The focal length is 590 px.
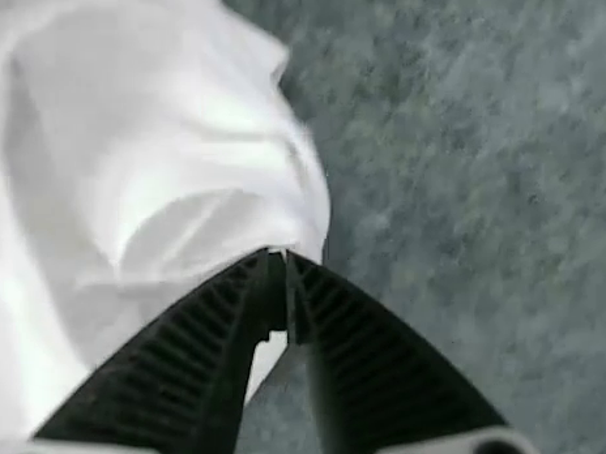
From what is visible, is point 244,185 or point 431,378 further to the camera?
point 244,185

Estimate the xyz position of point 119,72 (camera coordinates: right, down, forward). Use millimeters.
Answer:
(-41, -35, 133)

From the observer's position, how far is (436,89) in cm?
14.1

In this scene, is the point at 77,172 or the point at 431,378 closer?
the point at 431,378

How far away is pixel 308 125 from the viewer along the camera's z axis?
143 millimetres

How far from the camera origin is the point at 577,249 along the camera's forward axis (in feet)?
0.522

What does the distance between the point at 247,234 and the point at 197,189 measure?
0.64 inches

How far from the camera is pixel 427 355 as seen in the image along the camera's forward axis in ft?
0.323

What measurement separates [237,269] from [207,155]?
0.104 feet

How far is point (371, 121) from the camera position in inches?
5.65

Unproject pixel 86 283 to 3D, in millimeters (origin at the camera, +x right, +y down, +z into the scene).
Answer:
(-54, 14, 152)

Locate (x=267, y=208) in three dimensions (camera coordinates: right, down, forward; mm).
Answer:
(-9, -5, 144)

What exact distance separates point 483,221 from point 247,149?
0.065 meters

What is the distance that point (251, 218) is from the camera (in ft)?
0.474

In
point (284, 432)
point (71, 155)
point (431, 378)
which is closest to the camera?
point (431, 378)

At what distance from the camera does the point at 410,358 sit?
9.8 centimetres

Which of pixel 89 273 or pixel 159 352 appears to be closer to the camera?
pixel 159 352

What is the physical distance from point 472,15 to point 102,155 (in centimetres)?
9.2

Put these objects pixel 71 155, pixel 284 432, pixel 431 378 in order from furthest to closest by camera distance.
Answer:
pixel 284 432, pixel 71 155, pixel 431 378

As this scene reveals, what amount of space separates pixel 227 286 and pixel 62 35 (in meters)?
0.067

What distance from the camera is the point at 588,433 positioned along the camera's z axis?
7.33 inches

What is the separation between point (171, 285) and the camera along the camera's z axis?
15.2 centimetres

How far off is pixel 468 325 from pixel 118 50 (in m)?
0.117
